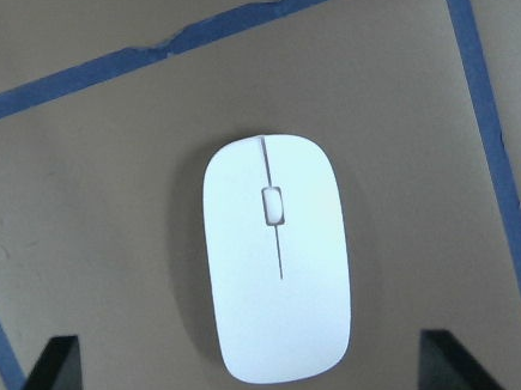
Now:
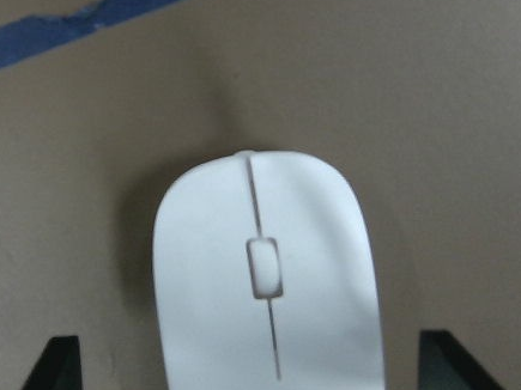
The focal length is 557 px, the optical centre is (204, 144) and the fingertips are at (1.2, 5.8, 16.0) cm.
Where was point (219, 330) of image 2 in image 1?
[244, 245]
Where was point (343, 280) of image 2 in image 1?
[322, 216]
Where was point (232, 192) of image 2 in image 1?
[253, 158]
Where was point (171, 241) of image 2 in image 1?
[214, 188]
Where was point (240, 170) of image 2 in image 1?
[257, 145]
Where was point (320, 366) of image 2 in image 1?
[308, 271]
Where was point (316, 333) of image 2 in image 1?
[305, 248]
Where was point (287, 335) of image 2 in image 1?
[287, 249]
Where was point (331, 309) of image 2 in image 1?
[314, 233]
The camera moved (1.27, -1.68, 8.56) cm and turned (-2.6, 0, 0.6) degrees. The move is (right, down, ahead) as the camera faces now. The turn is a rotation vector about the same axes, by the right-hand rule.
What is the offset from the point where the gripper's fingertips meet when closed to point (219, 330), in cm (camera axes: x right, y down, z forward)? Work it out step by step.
In image 1: (244, 245)
Lens distortion: small
Corrected for the turn = (244, 245) rotated by (2.6, 0, -0.6) degrees = (245, 219)
Disparity in y = 219 - 330 = -111 px
Pixels from centre = 219 - 144 = 75 px
Depth = (focal length * move down - pixels from centre * move ahead) / disparity = (557 * (-1.68) - 75 * 8.56) / (-111) = (-935.76 - 642) / (-111) = -1577.76 / (-111) = 14.2 cm
Right of the camera = (x - centre x) * depth / focal length = (219 - 204) * 14.2 / 557 = 0.4 cm
Down from the camera = (y - centre y) * depth / focal length = (330 - 144) * 14.2 / 557 = 4.7 cm
Offset = (right, down, depth) - fingertips = (0.4, 4.7, 14.2) - (1.2, 5.8, 16.0) = (-0.8, -1.1, -1.8) cm
Would closing now pinch that exact spot? maybe
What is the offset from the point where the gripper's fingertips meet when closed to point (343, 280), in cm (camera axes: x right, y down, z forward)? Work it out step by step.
In image 1: (322, 216)
Lens distortion: small
Corrected for the turn = (322, 216) rotated by (2.6, 0, -0.6) degrees = (322, 189)
Disparity in y = 189 - 280 = -91 px
Pixels from centre = 189 - 144 = 45 px
Depth = (focal length * move down - pixels from centre * move ahead) / disparity = (557 * (-1.68) - 45 * 8.56) / (-91) = (-935.76 - 385.2) / (-91) = -1320.96 / (-91) = 14.5 cm
Right of the camera = (x - centre x) * depth / focal length = (343 - 204) * 14.5 / 557 = 3.6 cm
Down from the camera = (y - centre y) * depth / focal length = (280 - 144) * 14.5 / 557 = 3.5 cm
Offset = (right, down, depth) - fingertips = (3.6, 3.5, 14.5) - (1.2, 5.8, 16.0) = (2.4, -2.3, -1.5) cm
Would closing now pinch that exact spot? no
